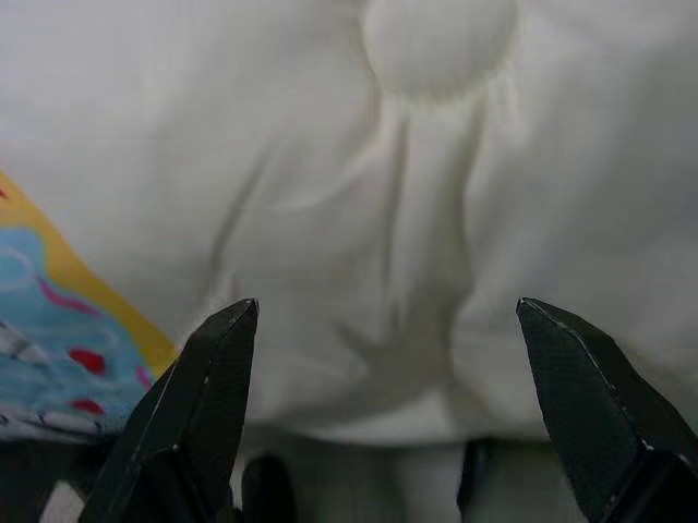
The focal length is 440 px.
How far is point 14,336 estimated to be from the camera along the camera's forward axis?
0.547 feet

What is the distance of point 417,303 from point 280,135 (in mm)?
74

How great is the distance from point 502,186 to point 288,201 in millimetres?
60

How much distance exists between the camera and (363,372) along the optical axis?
178mm

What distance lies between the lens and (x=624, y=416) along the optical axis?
0.070 metres

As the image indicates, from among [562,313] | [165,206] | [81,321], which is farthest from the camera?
[81,321]

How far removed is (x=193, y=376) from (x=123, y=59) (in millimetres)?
94

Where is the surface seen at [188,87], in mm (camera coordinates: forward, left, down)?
(114, 42, -44)

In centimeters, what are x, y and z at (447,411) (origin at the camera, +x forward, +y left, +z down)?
(19.9, -4.4, 7.0)

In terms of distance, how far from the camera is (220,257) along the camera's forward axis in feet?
0.452

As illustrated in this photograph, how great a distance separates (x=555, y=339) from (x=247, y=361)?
6.8cm

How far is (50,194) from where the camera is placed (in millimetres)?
140

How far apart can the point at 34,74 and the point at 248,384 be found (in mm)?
121

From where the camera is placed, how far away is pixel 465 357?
0.592 feet

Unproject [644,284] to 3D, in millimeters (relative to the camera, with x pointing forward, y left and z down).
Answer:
(139, -94, 9)

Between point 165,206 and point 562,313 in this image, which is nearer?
point 562,313

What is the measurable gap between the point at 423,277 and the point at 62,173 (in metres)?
0.118

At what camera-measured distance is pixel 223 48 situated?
11.0 cm

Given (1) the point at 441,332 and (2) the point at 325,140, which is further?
(1) the point at 441,332

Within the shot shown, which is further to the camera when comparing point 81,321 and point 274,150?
point 81,321

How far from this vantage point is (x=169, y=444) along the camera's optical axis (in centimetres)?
6.6

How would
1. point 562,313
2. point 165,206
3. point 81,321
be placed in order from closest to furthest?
1. point 562,313
2. point 165,206
3. point 81,321

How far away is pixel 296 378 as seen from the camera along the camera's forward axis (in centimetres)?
17.5
